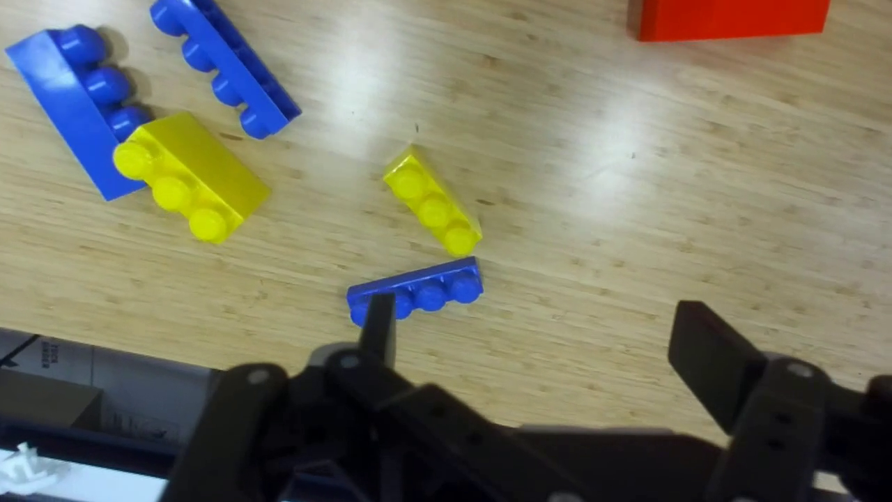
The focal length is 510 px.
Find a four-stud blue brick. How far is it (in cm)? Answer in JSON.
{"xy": [426, 285], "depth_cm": 46.0}
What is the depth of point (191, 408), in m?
0.770
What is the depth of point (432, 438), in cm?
8.4
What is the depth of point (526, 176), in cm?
45.2
